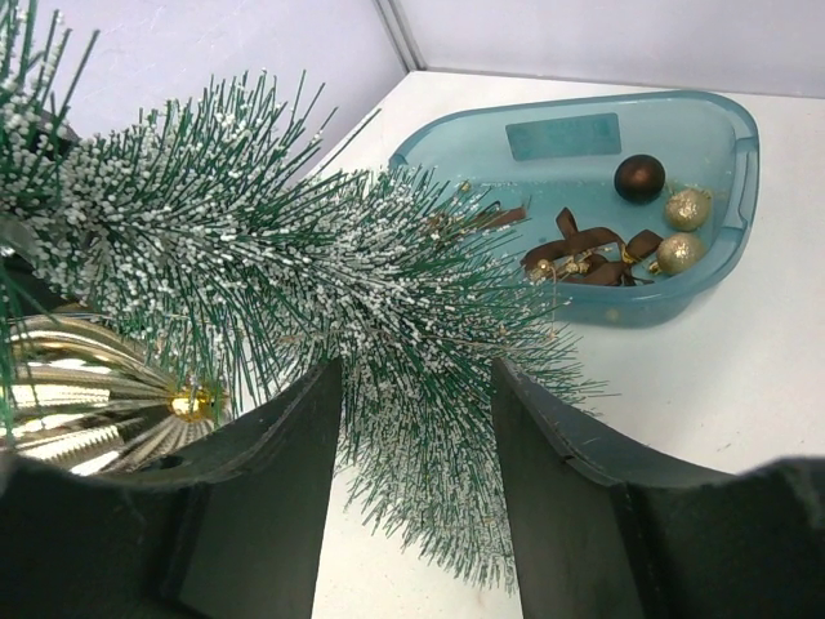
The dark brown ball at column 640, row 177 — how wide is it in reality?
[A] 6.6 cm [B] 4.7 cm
B
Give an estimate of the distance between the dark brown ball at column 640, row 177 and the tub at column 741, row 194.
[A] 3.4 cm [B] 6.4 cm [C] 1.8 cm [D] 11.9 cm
D
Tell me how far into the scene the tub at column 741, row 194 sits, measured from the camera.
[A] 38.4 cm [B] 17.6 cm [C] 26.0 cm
A
